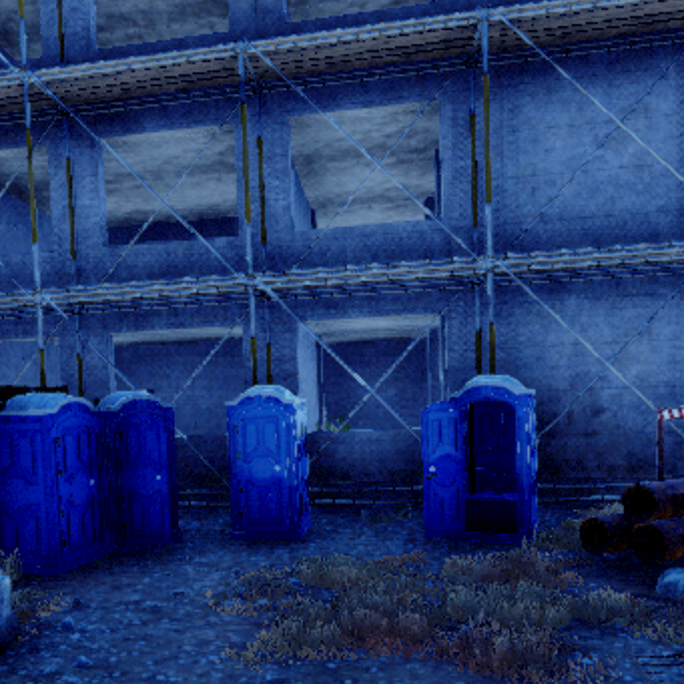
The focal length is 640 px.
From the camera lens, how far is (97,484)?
8871mm

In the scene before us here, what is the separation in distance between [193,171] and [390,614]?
1390 centimetres

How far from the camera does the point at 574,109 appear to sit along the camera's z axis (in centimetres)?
1300

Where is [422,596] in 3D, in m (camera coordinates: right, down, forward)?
(0.85, 2.79, 6.76)

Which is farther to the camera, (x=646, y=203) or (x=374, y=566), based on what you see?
(x=646, y=203)

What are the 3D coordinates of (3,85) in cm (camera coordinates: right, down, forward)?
(-626, -462, 1191)

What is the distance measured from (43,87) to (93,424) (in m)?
7.26

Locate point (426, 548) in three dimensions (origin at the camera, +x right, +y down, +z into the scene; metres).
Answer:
(1.18, 3.01, 9.06)

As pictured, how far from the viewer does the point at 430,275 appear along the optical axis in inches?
438

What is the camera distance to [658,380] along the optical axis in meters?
12.5

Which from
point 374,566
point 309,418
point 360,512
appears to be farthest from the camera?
point 309,418

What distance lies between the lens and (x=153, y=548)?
931cm

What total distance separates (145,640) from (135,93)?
1092 centimetres

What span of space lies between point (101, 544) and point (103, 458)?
4.32ft

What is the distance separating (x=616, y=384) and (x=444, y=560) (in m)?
5.91

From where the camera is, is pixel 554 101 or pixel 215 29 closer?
pixel 554 101

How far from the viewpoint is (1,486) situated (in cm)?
817

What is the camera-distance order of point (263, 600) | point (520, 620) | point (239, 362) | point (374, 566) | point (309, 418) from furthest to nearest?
1. point (239, 362)
2. point (309, 418)
3. point (374, 566)
4. point (263, 600)
5. point (520, 620)

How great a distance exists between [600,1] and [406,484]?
28.4 feet

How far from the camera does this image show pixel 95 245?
1334 centimetres

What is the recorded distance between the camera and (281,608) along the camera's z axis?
6.00 m

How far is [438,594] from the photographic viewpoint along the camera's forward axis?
22.6ft
